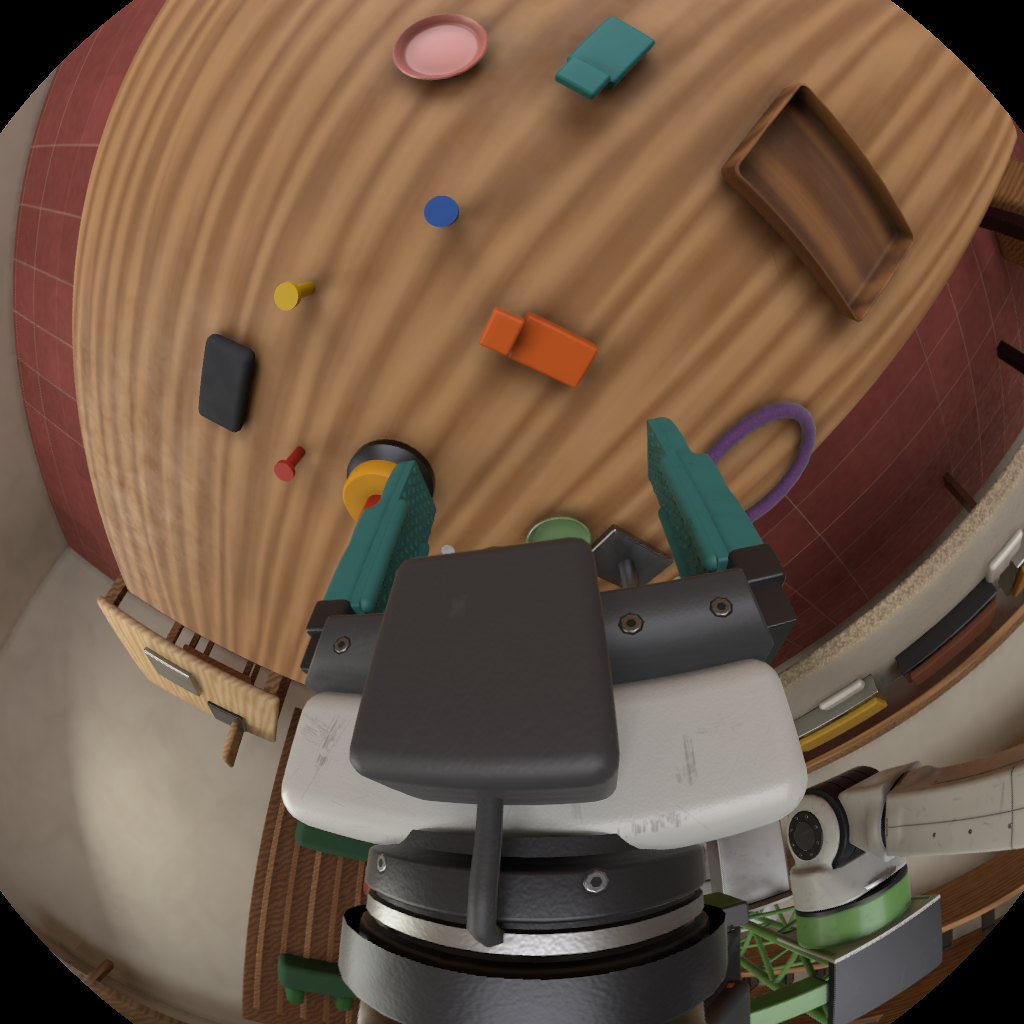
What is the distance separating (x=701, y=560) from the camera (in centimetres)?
8.9

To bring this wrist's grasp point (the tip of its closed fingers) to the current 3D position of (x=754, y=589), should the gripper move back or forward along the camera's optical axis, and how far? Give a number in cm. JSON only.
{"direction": "back", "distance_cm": 8.3}

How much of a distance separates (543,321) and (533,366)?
0.118 feet

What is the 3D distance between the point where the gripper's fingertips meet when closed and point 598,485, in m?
0.225

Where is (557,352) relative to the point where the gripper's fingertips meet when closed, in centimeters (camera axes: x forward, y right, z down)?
(11.2, 2.5, -10.0)

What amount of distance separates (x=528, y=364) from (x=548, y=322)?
3.6cm

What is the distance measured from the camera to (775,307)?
0.241 m

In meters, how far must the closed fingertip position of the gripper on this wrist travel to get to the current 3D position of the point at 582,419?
0.185

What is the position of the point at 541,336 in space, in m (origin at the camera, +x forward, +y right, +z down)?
(0.261, 0.022, -0.129)

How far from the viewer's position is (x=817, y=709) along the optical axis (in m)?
0.938

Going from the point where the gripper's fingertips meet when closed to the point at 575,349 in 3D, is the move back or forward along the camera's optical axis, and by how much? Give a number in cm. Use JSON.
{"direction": "forward", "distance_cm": 11.0}

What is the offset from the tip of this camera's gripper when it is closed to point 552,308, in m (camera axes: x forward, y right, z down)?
(0.106, 0.022, -0.136)

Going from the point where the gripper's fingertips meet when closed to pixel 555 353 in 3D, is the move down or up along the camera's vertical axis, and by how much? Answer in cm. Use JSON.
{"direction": "up", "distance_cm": 10.0}

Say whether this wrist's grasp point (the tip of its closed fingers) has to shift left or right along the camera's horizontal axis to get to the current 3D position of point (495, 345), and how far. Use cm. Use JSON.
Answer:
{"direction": "left", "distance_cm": 2.1}

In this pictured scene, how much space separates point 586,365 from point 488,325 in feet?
0.264

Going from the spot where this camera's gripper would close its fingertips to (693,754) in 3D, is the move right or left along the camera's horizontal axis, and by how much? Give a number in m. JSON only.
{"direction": "right", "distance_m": 0.018}

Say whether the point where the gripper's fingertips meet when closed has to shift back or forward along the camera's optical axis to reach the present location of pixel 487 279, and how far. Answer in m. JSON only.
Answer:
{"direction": "forward", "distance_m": 0.092}

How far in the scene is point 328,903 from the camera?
1.238 meters

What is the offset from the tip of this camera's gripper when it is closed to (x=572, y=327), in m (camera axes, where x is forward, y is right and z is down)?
(0.115, 0.038, -0.124)

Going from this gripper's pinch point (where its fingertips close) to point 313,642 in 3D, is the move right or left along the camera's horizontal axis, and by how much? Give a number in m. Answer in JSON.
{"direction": "left", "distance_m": 0.063}
